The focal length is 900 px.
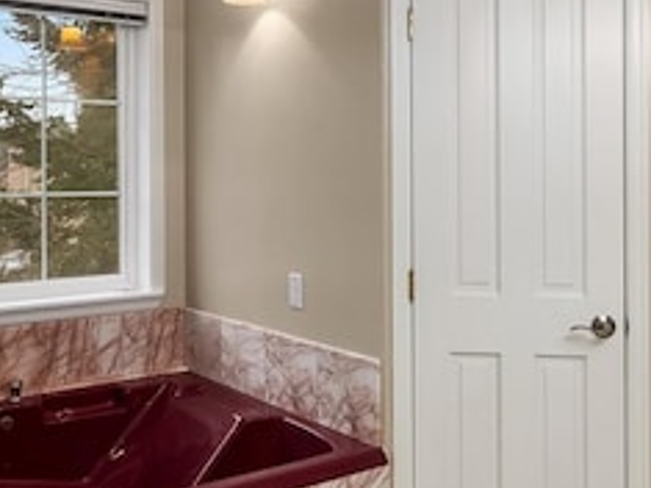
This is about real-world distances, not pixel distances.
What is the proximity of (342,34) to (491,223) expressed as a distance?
2.51 feet

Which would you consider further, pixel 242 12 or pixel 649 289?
pixel 242 12

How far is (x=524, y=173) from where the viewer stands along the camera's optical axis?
9.02ft

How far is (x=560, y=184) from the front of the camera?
274cm

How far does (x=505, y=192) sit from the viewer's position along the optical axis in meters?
2.76

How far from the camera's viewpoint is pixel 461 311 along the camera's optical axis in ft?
9.17

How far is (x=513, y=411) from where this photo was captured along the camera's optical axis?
2.79 m

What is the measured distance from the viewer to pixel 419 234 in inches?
110

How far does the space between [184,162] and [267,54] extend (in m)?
0.67

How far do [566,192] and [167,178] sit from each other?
162 cm

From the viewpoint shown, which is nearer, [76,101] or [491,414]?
[491,414]

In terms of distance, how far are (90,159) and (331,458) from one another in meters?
1.65

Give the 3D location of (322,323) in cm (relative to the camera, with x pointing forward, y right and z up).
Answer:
(301, -1, -26)

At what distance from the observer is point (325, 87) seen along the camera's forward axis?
9.74 ft

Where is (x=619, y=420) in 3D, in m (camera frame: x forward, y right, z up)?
(2.73, 0.88, -0.53)

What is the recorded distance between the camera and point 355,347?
9.46ft

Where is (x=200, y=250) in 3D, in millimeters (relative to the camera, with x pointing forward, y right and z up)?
(3586, -502, -28)

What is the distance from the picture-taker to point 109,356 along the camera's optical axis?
345cm

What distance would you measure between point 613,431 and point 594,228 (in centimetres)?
61

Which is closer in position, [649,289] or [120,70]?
[649,289]

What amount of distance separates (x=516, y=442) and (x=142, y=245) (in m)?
1.66
